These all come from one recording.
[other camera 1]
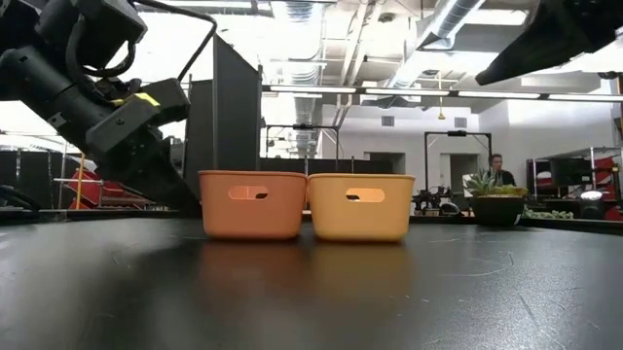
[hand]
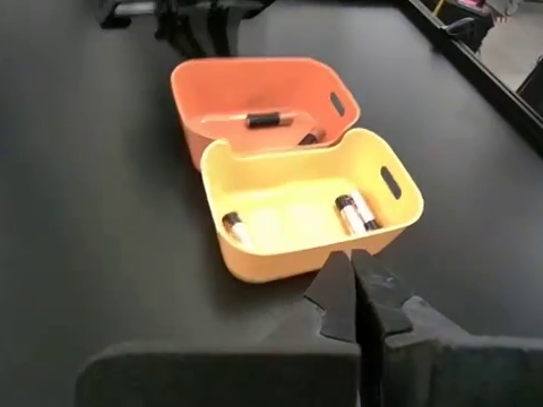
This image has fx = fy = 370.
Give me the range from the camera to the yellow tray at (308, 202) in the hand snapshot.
About 13.8 in.
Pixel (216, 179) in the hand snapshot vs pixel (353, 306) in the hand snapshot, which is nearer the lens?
Pixel (353, 306) in the hand snapshot.
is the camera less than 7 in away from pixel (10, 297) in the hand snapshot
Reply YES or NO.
NO.
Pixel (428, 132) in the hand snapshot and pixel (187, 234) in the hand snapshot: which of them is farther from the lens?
Pixel (428, 132) in the hand snapshot.
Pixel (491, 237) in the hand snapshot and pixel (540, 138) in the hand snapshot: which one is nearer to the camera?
Pixel (491, 237) in the hand snapshot.
